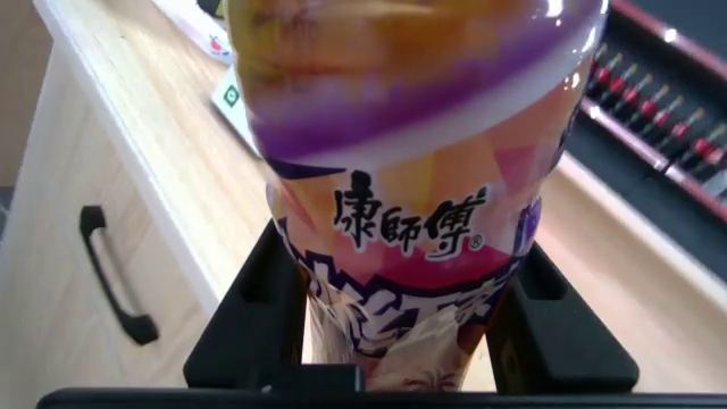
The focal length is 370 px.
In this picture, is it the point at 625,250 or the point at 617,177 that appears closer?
the point at 625,250

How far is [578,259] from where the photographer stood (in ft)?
1.67

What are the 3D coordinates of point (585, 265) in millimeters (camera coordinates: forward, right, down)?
(505, 307, 81)

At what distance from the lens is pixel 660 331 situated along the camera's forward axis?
1.515 feet

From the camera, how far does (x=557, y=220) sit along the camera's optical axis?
52.0cm

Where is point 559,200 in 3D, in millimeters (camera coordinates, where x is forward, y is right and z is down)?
(517, 277, -7)

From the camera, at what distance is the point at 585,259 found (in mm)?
504

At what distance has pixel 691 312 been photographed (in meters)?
0.44

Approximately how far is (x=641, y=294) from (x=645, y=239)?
0.07m

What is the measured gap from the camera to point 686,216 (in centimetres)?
162.9

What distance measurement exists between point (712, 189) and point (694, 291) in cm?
153.2

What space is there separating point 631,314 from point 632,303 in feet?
0.04

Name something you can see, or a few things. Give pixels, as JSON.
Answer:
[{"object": "bottle", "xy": [410, 135]}]

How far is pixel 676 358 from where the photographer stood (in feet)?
1.49

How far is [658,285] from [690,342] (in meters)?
0.07

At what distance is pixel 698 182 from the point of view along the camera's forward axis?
1.56 m
